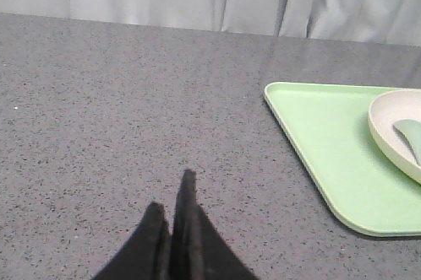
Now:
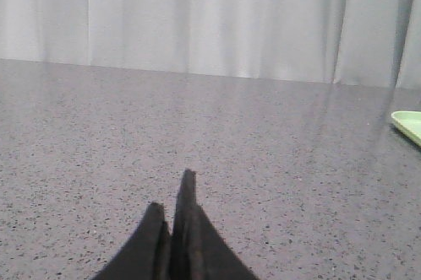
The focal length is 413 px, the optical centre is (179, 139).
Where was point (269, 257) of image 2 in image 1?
out of view
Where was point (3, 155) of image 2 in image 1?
out of view
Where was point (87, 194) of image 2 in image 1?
out of view
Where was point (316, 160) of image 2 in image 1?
[188, 157]
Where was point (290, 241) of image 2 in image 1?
out of view
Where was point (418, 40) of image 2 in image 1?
out of view
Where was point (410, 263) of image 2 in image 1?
out of view
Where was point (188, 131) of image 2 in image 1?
[62, 123]
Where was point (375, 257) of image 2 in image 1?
out of view
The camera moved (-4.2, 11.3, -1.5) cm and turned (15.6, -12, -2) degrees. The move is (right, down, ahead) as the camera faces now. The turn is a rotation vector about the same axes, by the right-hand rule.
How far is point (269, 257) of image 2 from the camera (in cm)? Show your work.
In image 1: out of view, so can't triangulate
Estimated depth ≈ 26.3 cm
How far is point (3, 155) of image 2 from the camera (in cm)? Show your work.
In image 1: out of view, so can't triangulate
Estimated depth ≈ 38.2 cm
